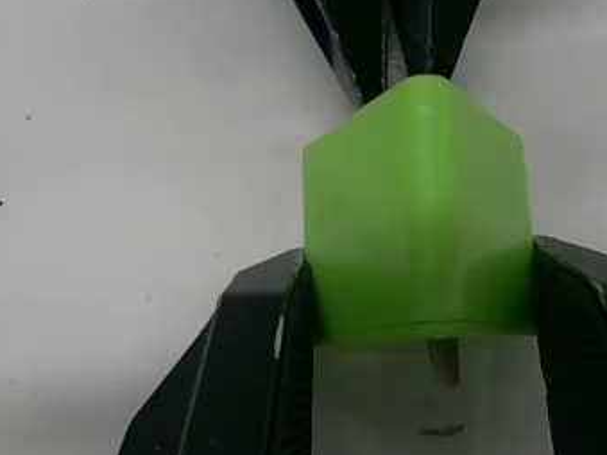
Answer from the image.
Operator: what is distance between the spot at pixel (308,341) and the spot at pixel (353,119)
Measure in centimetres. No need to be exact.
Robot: 3
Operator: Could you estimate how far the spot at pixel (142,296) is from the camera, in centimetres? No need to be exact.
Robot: 10
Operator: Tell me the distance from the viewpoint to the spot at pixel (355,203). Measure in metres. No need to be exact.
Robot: 0.09
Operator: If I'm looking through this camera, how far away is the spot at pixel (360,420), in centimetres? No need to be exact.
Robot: 10
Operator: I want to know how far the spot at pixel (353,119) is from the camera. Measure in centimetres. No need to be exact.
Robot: 9
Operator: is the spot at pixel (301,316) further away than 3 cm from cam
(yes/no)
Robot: yes
